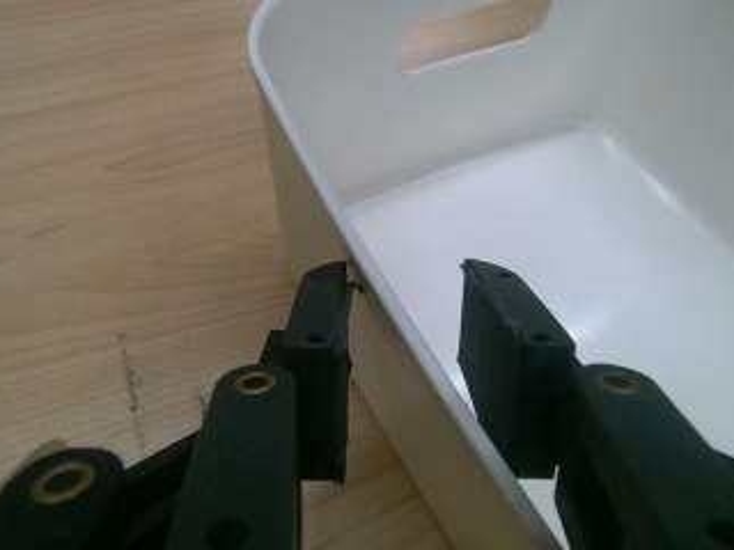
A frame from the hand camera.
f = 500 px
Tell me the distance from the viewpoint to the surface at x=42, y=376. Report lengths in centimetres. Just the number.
16.2
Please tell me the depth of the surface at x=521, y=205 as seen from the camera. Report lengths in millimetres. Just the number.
228
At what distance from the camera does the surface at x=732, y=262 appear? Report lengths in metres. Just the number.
0.215
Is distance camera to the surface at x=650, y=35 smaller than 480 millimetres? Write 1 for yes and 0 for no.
1
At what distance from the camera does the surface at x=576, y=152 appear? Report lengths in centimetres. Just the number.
24.2
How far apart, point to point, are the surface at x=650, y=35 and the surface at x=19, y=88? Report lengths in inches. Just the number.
11.3
